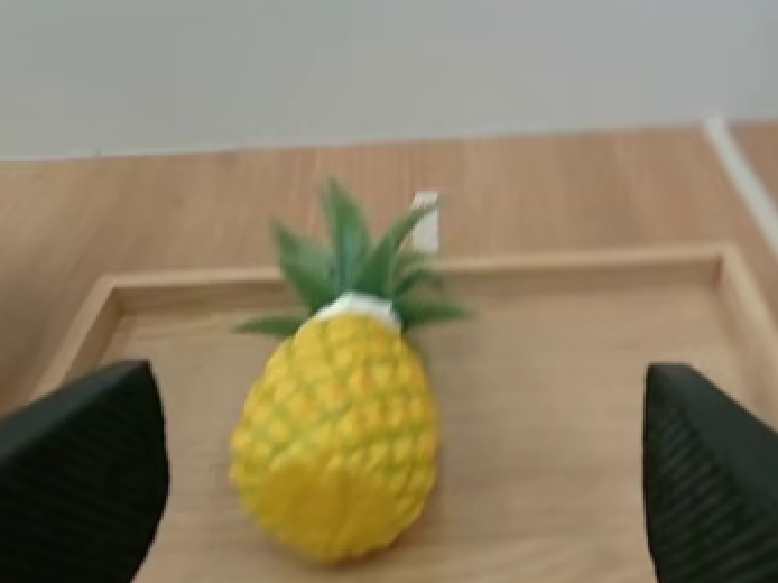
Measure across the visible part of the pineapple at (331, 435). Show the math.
Actual span ≈ 10.6 cm
Edge pixels: (309, 557), (369, 233)
Span in pixels = √((369 − 309)² + (557 − 233)²) = 330 px
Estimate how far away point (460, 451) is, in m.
0.285
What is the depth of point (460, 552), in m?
0.252
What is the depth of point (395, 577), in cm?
24.6
